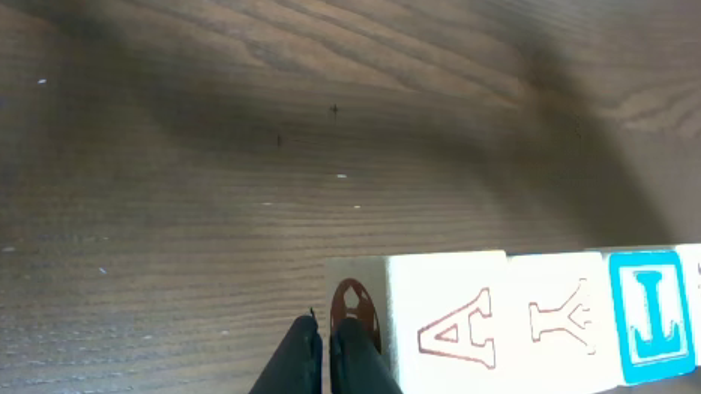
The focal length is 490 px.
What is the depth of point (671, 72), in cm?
50.7
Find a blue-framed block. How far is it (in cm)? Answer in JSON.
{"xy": [653, 328], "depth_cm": 12.5}
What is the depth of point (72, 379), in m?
0.173
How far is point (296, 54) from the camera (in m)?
0.252
